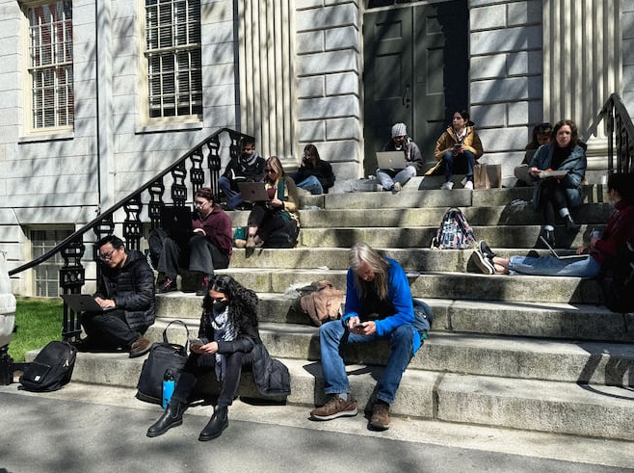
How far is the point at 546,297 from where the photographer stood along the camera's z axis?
17.7ft

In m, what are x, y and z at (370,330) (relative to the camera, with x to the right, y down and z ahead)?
(0.41, 0.73, 4.45)

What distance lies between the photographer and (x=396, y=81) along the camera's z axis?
32.0 feet

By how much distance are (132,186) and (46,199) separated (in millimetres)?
2092

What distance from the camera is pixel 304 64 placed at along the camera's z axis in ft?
32.1

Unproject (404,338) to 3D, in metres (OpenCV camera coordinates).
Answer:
(0.66, 0.77, 4.38)

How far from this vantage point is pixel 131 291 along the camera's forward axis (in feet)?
19.3

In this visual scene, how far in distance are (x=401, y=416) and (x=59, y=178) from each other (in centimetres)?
955

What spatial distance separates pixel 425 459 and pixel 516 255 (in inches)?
124

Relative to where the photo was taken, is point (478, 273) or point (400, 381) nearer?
point (400, 381)

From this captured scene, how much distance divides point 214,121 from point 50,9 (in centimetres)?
476

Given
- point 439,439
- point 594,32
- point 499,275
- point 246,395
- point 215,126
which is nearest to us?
point 439,439

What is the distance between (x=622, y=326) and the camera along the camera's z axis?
15.4 feet

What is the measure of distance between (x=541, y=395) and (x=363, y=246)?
1.70 metres

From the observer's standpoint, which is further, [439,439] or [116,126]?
[116,126]

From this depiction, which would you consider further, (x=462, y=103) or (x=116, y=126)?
(x=116, y=126)

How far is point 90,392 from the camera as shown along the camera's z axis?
5.32m

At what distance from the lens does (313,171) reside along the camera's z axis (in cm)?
907

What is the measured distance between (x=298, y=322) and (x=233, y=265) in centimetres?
183

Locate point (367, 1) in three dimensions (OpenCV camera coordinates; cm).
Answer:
(88, -407, 994)

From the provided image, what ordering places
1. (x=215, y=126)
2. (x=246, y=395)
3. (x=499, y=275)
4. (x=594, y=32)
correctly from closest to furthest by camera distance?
(x=246, y=395) < (x=499, y=275) < (x=594, y=32) < (x=215, y=126)

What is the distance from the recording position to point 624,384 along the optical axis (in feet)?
13.9

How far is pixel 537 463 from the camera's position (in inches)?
140
